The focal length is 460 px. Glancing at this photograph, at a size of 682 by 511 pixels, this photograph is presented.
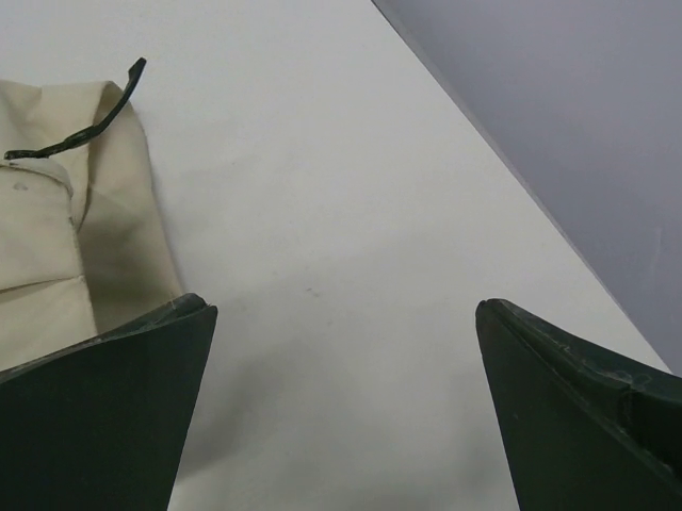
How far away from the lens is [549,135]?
305mm

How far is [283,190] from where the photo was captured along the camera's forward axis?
0.257 meters

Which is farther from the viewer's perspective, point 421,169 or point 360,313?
point 421,169

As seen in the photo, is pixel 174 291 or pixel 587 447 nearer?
pixel 587 447

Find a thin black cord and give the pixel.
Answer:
(80, 133)

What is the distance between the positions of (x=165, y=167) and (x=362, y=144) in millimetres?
116

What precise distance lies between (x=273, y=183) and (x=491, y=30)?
20.2 cm

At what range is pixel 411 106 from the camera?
31.4 centimetres

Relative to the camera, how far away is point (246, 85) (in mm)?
298

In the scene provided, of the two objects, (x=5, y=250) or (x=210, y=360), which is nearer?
(x=5, y=250)

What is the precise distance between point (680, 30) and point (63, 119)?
309mm

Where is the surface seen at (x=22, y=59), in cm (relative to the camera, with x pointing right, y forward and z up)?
(-19.3, 27.9, 11.9)

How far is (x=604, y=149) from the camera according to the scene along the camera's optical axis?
10.76 inches

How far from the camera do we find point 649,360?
0.239 m

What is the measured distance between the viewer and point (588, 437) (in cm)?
8.0

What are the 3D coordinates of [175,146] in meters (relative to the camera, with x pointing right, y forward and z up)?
(-0.094, 0.261, 0.062)

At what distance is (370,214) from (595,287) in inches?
5.36

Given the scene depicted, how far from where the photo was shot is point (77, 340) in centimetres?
11.8
